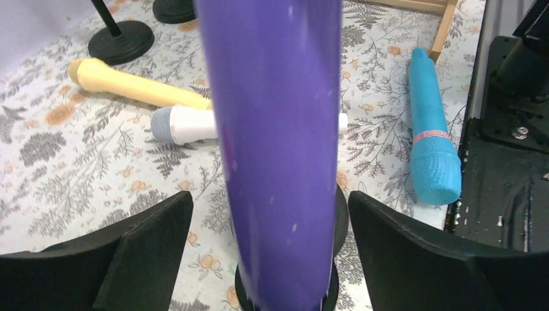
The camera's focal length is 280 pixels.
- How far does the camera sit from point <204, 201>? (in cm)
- 30.9 cm
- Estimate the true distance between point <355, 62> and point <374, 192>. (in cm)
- 21.4 cm
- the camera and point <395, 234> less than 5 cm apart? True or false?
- false
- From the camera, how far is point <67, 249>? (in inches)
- 2.8 in
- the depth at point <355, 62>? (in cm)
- 41.3 cm
